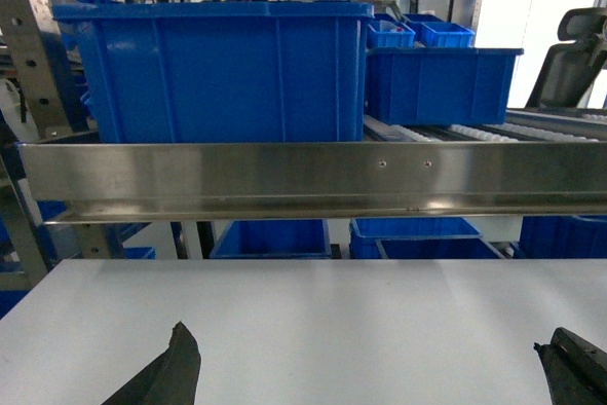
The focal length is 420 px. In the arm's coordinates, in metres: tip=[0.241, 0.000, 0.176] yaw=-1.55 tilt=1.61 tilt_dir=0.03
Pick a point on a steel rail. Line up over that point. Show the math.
Steel rail: pixel (339, 180)
Where the gripper would land: below the picture
Offset right in the picture ≈ -0.011 m
Offset up in the picture ≈ 0.433 m
Picture right, in the arm's axes = (cos(yaw), sin(yaw)) = (cos(-1.55), sin(-1.55)) = (0.021, -1.000)
Picture up, in the arm's axes = (-sin(yaw), cos(yaw)) = (1.000, 0.021)
Move = offset right × picture right + offset up × picture up = -0.011 × (0.021, -1.000) + 0.433 × (1.000, 0.021) = (0.433, 0.020) m
Goal = tip + move = (0.241, 0.000) + (0.433, 0.020) = (0.674, 0.020) m
Distance to move = √(0.433² + 0.020²) = 0.433 m
Already lined up (within 0.02 m)? 0.433 ≥ 0.02, so no
